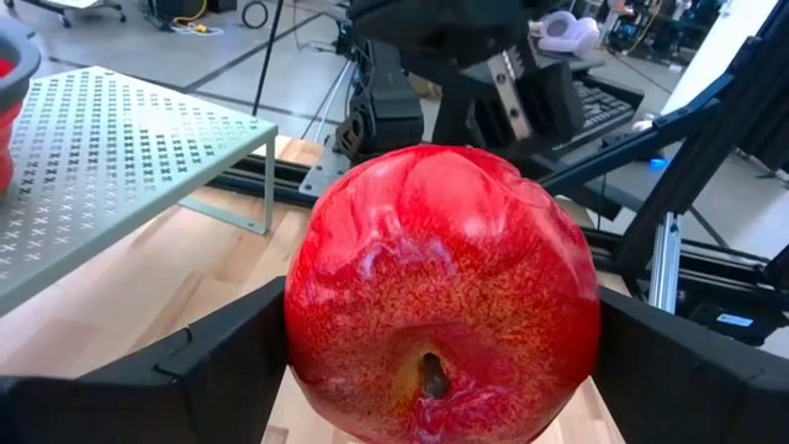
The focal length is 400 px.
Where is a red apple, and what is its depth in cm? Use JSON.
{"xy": [441, 304], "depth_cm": 7.6}
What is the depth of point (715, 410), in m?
0.063
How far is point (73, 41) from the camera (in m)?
2.837
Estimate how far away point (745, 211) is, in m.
2.853
